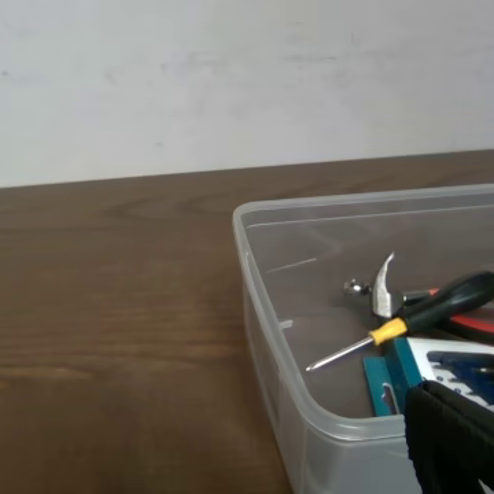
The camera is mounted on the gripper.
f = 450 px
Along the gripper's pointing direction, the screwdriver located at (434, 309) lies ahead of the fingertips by 19cm.
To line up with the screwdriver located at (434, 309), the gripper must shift right.
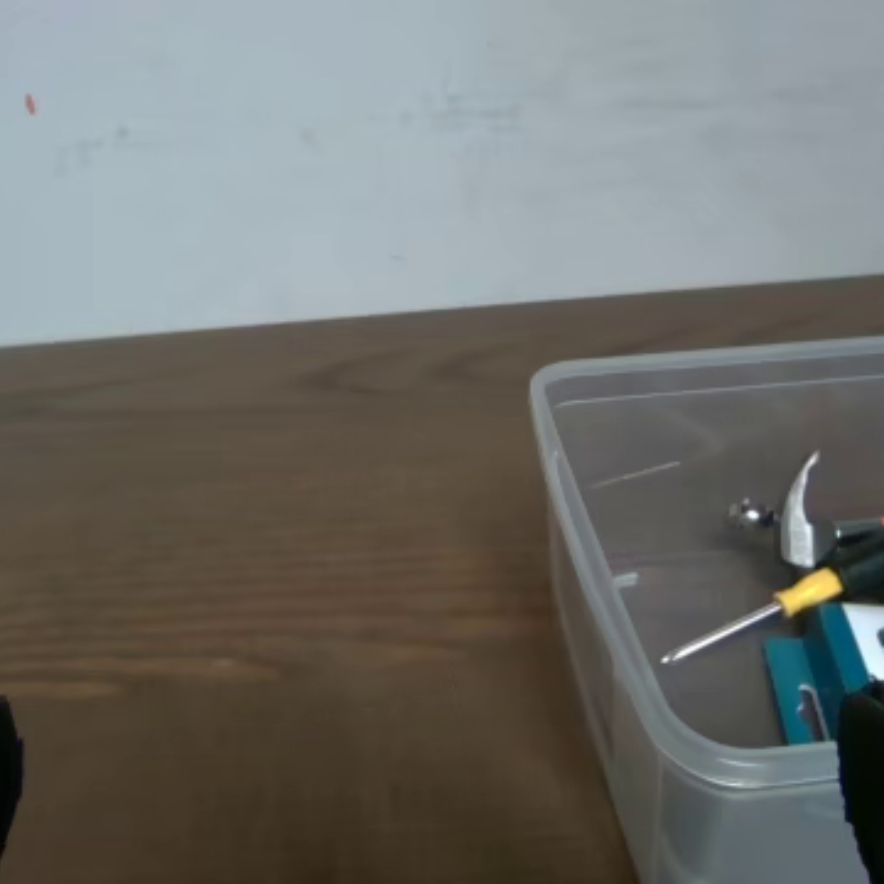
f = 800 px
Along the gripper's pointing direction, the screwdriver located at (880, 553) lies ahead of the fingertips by 19cm.
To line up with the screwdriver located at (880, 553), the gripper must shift right.
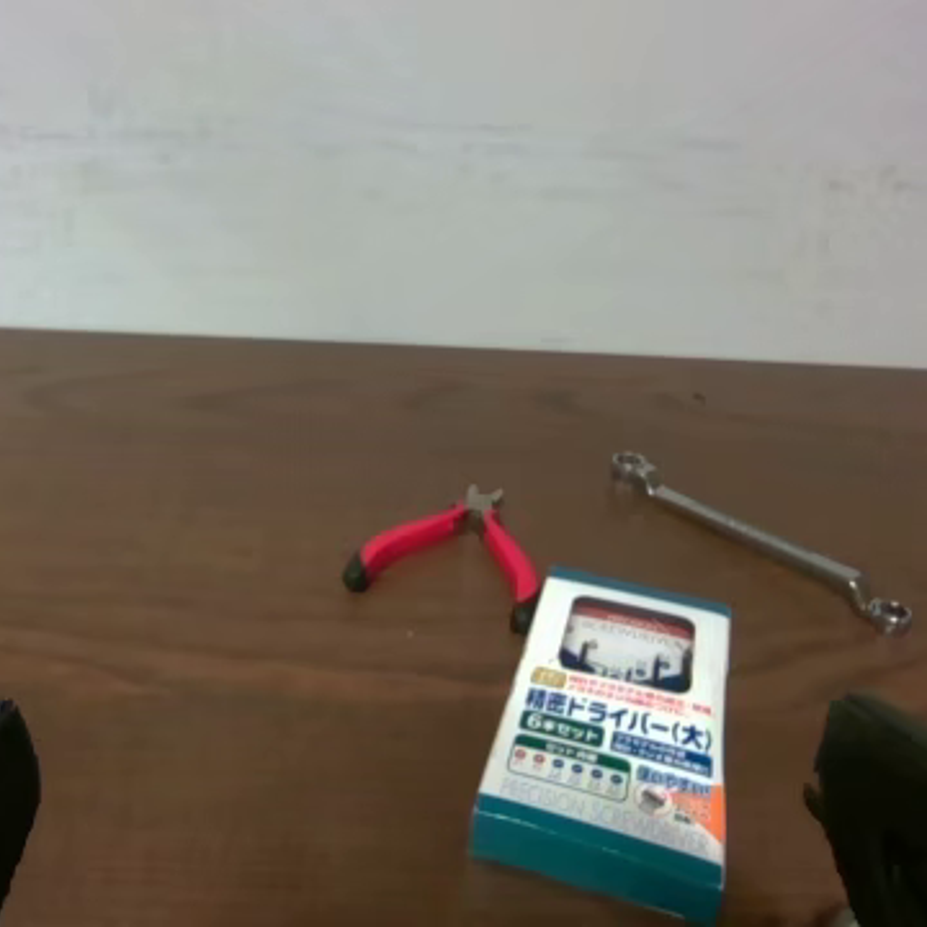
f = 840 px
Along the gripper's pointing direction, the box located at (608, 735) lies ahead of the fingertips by 15cm.
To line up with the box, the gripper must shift right.
